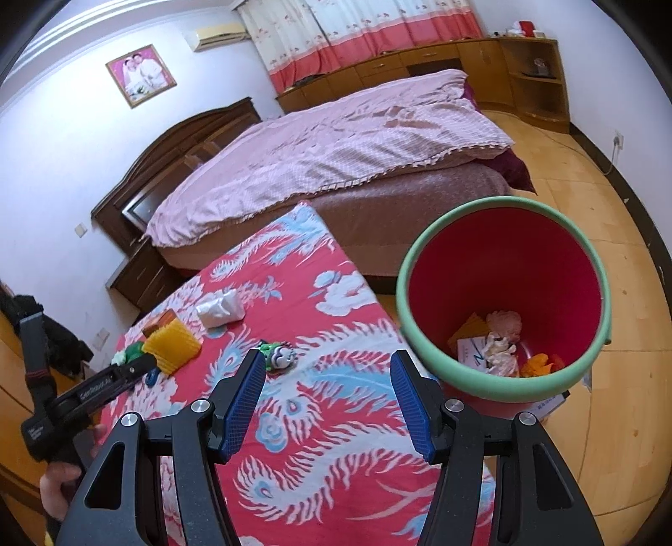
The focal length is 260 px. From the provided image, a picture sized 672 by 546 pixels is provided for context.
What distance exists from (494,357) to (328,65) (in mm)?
3296

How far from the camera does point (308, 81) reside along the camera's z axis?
2.373m

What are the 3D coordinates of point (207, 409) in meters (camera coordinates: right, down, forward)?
(-0.041, 0.041, 0.073)

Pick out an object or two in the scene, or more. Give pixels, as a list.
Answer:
- bin (424,336)

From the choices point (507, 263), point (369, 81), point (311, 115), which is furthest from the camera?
point (369, 81)

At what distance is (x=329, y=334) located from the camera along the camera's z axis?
0.236m

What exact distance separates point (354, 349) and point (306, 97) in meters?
3.346

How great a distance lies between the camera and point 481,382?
0.513ft

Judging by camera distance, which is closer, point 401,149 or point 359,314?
point 359,314

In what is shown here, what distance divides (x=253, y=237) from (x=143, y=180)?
191.0 cm

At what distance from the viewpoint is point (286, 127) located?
170.4 cm

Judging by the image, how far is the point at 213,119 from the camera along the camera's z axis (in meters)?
1.980

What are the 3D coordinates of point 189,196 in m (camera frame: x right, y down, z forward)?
(-0.899, -0.580, 1.414)

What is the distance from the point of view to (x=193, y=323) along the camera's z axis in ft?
1.175

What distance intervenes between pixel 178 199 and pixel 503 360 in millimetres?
1889

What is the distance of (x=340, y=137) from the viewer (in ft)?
2.840

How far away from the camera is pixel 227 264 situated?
0.429m

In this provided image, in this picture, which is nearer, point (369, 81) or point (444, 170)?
point (444, 170)
